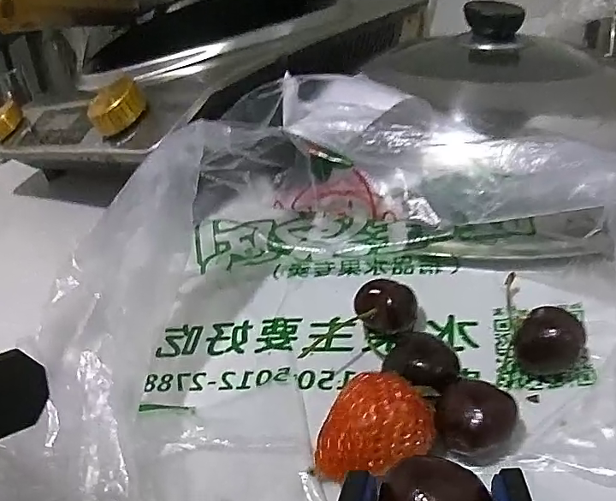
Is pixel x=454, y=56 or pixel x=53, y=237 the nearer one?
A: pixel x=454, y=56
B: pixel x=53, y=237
A
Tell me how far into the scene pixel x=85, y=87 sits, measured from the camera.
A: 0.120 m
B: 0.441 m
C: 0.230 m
B
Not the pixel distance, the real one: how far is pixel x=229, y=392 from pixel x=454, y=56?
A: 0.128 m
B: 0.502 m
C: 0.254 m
C
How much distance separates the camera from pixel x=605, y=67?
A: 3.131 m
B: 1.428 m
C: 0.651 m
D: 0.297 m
D
